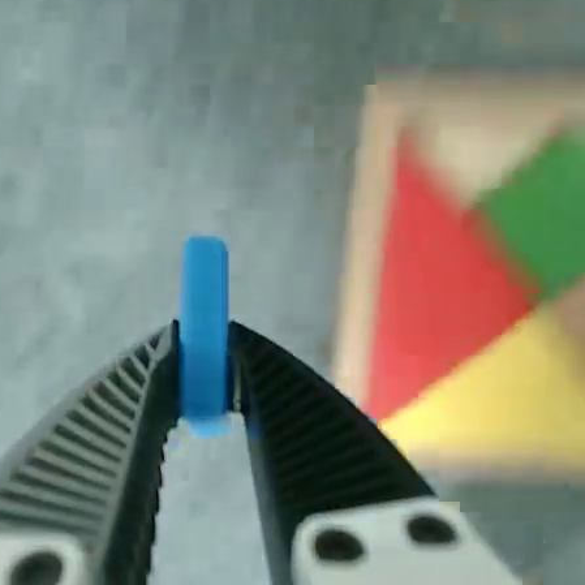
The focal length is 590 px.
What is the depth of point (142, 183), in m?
0.184
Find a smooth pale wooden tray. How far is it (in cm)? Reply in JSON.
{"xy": [481, 123], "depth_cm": 16.9}
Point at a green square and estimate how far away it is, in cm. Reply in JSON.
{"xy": [559, 216], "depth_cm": 17.4}
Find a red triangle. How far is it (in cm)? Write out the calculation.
Location: (452, 295)
Edges: (381, 276), (530, 293)
Span in pixels = √((530 − 381)² + (293 − 276)²) = 150 px
Real span ≈ 4.6 cm
Depth = focal length × real span ÷ span in pixels = 590 × 4.6 ÷ 150 = 18.1 cm
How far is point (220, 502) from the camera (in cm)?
22.6
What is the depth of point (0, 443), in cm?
22.2
